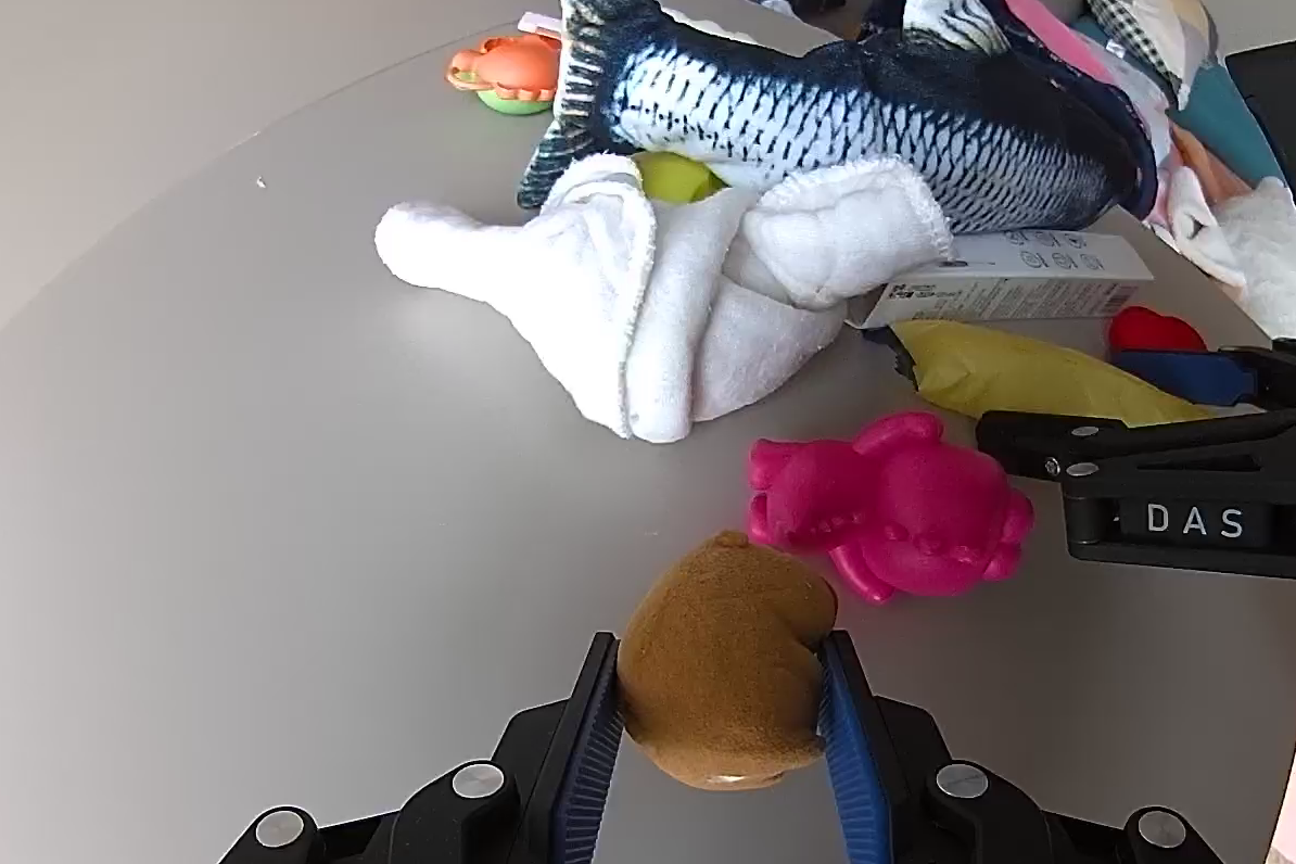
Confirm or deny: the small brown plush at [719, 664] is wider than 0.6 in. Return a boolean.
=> True
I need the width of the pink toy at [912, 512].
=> 1.5 in wide.
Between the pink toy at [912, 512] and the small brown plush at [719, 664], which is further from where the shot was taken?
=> The pink toy.
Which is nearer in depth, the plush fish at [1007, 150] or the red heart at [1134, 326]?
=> The plush fish, I think.
